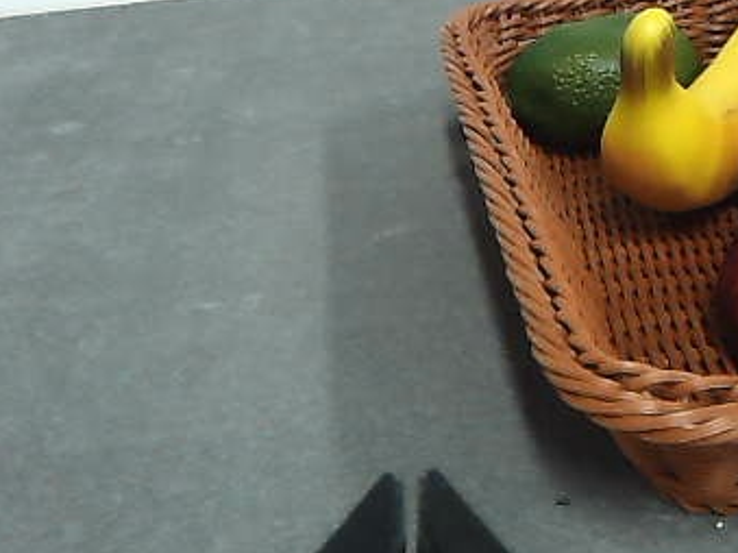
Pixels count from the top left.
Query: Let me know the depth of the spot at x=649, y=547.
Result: 259mm
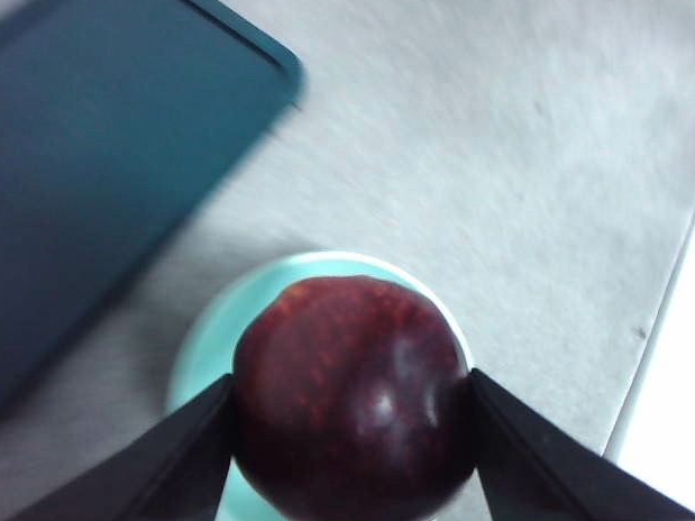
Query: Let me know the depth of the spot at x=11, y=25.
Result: 295mm
